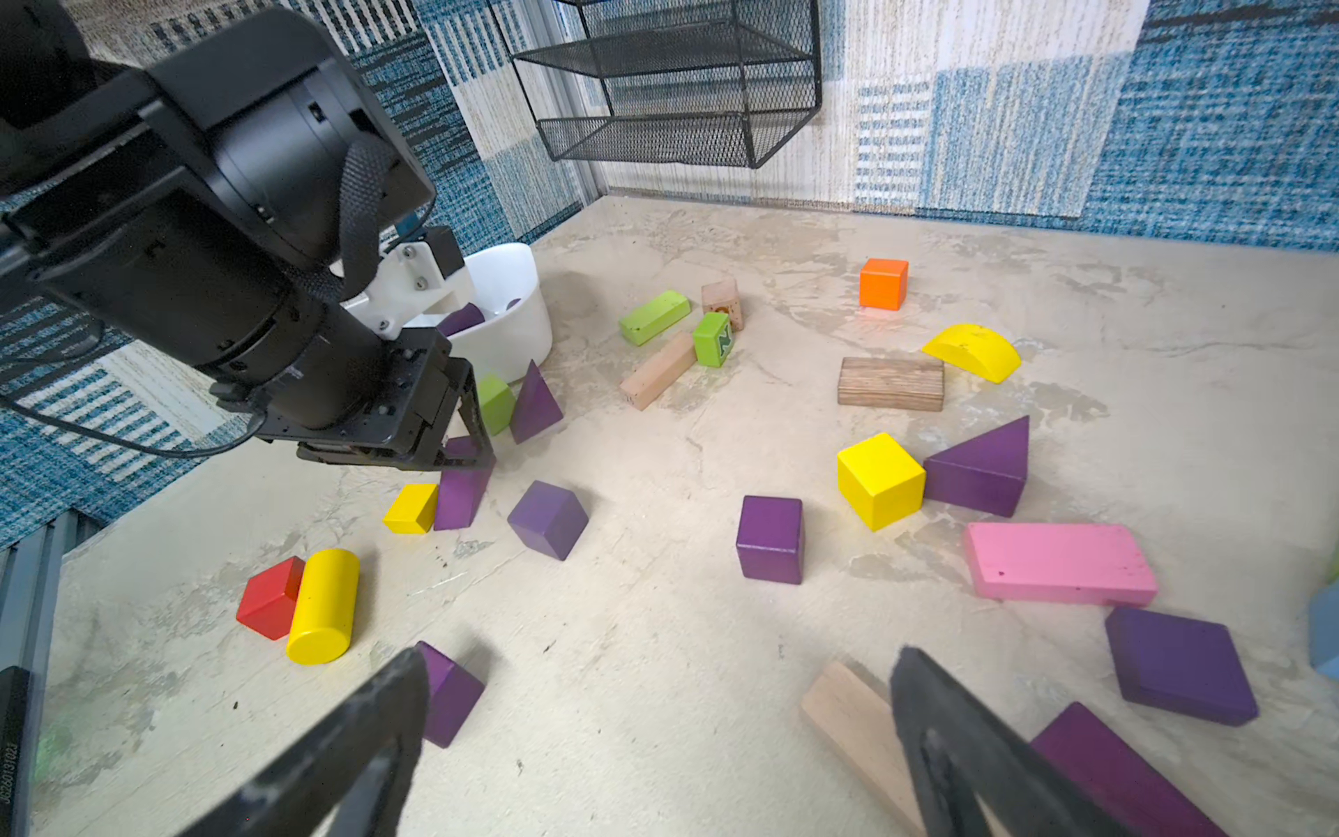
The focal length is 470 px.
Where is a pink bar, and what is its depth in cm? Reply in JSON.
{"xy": [1034, 562], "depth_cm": 20.3}
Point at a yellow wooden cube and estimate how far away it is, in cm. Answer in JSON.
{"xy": [881, 478], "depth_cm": 23.3}
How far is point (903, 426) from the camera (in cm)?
28.9
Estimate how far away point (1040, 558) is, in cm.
20.4
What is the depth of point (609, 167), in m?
0.75
